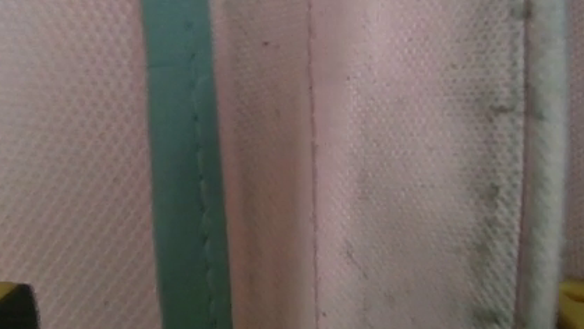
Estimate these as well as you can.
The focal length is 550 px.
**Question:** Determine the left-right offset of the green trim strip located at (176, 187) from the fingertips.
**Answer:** From here, 1.5 cm to the left.

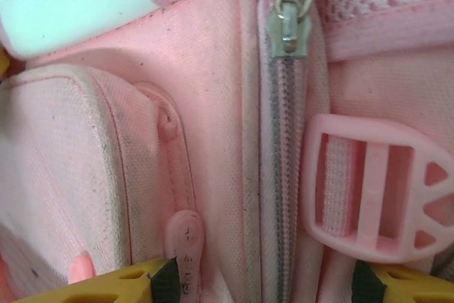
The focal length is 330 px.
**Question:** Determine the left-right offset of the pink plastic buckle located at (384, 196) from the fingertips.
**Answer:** From here, 2.7 cm to the right.

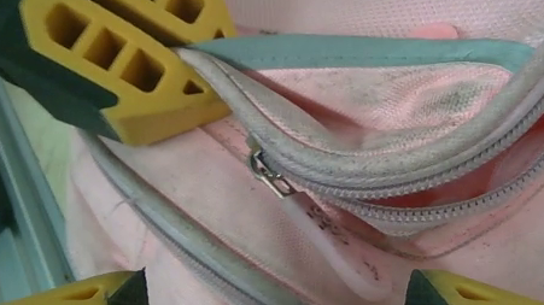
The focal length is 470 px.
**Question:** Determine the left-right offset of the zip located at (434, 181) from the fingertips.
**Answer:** From here, 3.2 cm to the right.

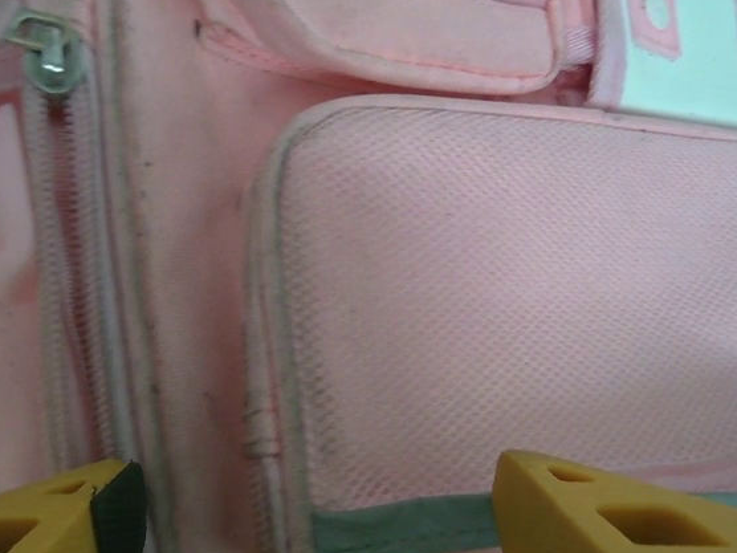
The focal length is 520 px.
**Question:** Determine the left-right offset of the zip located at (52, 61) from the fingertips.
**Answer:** From here, 5.5 cm to the left.

